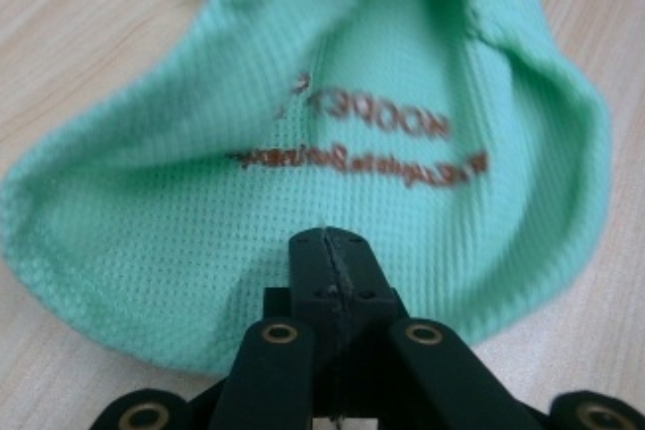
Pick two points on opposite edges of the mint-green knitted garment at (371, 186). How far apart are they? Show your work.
Actual span ≈ 16.0 cm
Edge pixels: (0, 186), (608, 186)
Span in the image = 608 - 0 = 608 px
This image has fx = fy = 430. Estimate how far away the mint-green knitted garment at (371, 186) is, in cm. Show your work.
Depth = focal length × actual span / span in the image = 430 × 16.0 / 608 = 11.3 cm
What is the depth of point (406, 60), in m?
0.133
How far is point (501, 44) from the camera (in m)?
0.116
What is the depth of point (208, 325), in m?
0.093
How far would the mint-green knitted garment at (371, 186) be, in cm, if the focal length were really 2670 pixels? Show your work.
Depth = focal length × actual span / span in the image = 2670 × 16.0 / 608 = 70.3 cm
